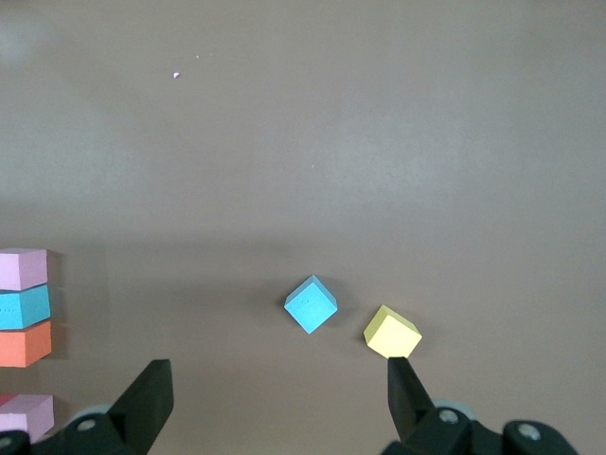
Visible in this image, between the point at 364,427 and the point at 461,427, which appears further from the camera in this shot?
the point at 364,427

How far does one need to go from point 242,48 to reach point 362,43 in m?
0.194

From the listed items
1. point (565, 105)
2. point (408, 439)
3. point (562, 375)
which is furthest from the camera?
point (562, 375)

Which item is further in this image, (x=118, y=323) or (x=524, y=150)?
(x=118, y=323)

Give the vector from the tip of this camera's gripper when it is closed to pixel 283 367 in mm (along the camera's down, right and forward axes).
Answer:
(182, -27, 475)

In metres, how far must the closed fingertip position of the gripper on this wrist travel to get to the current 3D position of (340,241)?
0.459

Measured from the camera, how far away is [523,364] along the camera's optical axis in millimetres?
619

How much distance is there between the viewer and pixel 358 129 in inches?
23.57

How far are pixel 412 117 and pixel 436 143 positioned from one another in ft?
0.193

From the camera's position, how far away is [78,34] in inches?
23.86

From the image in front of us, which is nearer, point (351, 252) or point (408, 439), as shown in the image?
point (408, 439)

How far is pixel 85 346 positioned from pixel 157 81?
483mm

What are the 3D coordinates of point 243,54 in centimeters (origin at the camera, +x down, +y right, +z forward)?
(-28.5, -10.0, 59.6)

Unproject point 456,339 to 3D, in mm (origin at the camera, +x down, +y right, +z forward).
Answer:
(189, 258, 621)

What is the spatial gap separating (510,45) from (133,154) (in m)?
0.640

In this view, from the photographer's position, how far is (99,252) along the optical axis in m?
0.636

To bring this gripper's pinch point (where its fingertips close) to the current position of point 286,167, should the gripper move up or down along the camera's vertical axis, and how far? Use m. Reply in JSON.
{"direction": "up", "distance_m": 0.162}

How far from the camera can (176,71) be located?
23.75 inches

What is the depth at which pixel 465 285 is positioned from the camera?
0.612 meters

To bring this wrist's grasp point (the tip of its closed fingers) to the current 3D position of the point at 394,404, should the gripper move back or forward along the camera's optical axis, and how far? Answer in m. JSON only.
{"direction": "back", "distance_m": 0.027}

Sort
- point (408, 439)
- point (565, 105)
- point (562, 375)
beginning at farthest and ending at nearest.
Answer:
point (562, 375)
point (565, 105)
point (408, 439)

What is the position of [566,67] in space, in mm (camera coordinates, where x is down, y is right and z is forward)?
(-255, 414, 575)

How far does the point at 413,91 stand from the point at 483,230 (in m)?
0.255

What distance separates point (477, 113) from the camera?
23.14 inches

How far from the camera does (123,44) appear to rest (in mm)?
604

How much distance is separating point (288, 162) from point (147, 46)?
0.302 metres

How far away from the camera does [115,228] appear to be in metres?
0.631
